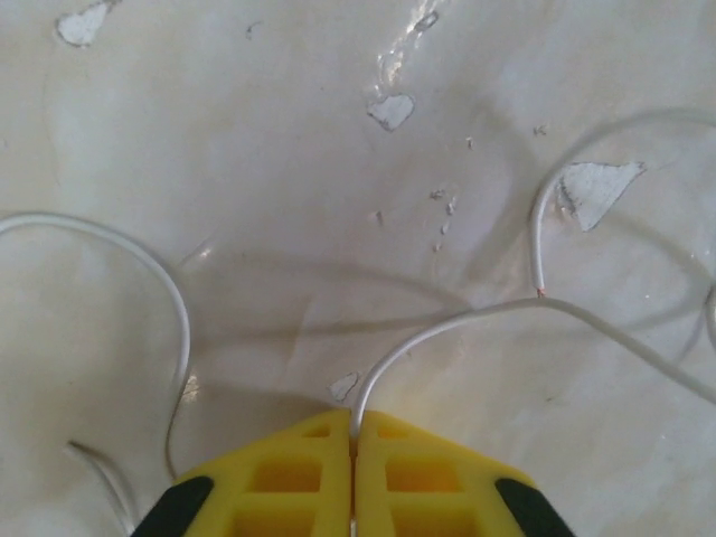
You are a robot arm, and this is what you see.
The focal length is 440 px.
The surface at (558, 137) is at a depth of 0.081 metres.
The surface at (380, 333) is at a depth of 0.088 metres.
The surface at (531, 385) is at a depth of 0.093 metres.
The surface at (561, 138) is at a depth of 0.082 metres.
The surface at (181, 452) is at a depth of 0.092 metres.
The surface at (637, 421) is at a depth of 0.097 metres.
